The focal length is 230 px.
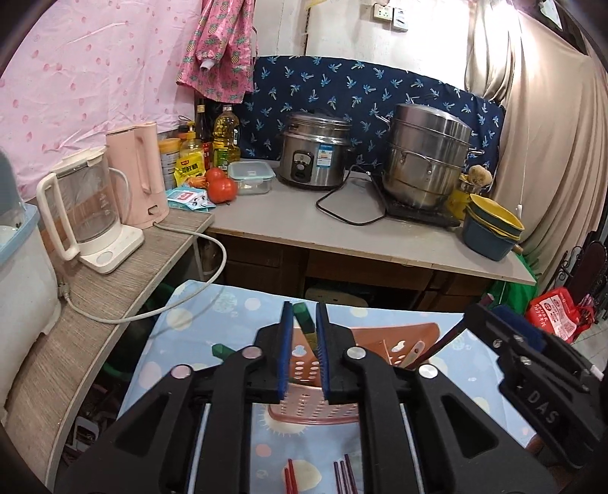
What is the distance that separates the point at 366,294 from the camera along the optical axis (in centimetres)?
104.2

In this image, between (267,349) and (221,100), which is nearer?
(267,349)

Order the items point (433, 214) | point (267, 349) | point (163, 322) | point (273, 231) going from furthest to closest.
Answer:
point (433, 214) > point (273, 231) > point (163, 322) > point (267, 349)

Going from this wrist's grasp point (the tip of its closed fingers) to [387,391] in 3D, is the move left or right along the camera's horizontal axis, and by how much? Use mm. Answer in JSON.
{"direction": "right", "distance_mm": 24}

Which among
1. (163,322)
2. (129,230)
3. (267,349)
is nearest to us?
(267,349)

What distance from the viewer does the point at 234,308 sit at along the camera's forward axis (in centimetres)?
39.9

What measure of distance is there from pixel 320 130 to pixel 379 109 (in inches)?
14.48

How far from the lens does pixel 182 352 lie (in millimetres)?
304

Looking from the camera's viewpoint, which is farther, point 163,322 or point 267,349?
point 163,322

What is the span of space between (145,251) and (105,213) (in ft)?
0.39

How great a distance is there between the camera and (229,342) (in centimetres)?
33.7

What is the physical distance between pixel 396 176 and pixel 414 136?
0.484 ft

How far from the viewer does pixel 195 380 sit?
6.1 cm

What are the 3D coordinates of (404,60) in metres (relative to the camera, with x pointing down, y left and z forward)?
(-0.873, -0.472, 0.755)

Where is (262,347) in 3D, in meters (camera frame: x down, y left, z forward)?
(0.039, 0.016, 0.082)

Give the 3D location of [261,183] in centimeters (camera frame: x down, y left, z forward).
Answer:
(-19.8, 13.5, 70.7)

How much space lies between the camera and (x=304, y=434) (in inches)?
9.02

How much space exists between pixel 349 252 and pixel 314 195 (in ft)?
1.01

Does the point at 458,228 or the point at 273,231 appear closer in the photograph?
the point at 273,231

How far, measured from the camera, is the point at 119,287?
1.019 ft

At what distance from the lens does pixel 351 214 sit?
2.268 feet

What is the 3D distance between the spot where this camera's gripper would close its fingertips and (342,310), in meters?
0.32

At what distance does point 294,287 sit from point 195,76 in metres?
0.89

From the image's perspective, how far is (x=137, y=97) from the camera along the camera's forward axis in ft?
1.70

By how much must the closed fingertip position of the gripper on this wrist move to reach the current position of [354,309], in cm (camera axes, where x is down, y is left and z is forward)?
(8.6, -9.6, 29.6)

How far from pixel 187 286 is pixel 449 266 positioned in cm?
62.3

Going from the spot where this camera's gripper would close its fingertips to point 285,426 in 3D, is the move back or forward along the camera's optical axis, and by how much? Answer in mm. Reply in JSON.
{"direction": "forward", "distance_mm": 106}
